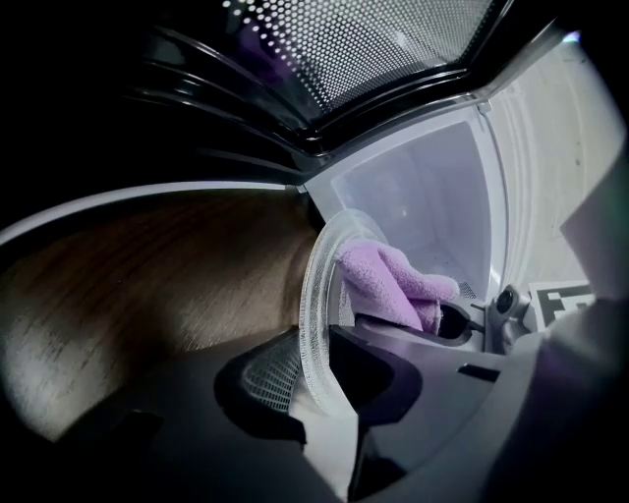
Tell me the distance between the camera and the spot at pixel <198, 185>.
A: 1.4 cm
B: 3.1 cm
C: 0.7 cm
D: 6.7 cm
D
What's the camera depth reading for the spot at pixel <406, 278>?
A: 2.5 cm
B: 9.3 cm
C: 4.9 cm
B
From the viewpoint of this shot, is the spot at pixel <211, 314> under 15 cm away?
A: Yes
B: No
A
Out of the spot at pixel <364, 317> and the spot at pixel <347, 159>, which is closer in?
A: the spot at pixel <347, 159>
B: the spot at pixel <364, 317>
B
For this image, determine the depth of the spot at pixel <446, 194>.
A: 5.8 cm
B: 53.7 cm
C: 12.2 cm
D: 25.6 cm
D
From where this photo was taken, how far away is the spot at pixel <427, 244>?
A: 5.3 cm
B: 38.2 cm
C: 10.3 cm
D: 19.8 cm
B
